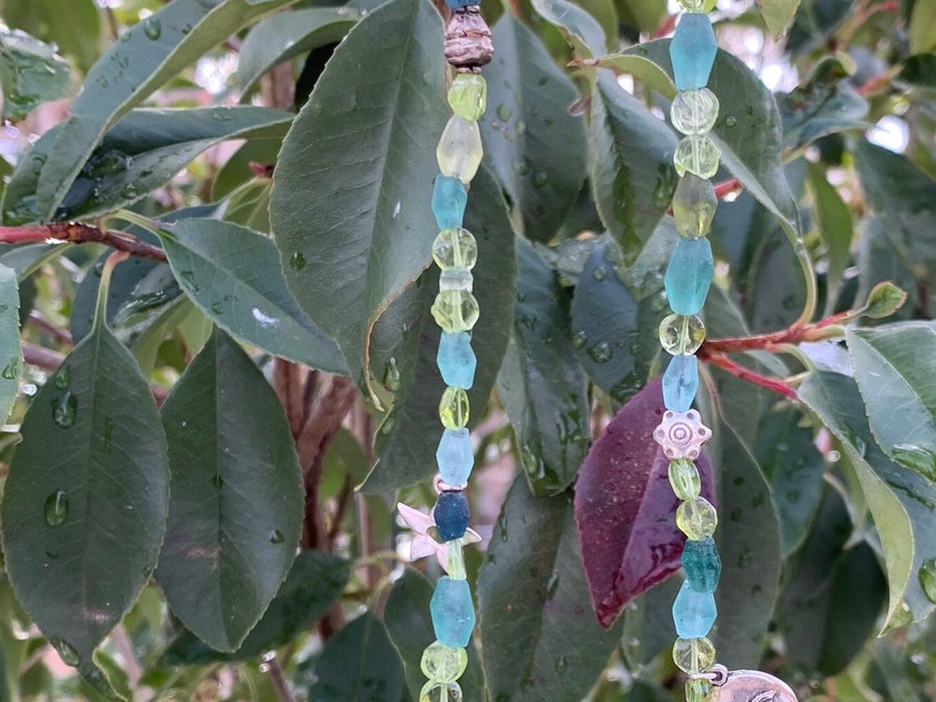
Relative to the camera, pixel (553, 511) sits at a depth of 16.1 in.
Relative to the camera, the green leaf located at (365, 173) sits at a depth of 14.0 in.
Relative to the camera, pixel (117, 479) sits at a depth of 15.7 in.
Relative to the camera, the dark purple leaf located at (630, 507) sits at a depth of 14.6 in.
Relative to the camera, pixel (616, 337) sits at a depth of 16.1 in.
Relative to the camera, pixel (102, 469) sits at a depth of 15.7 in.
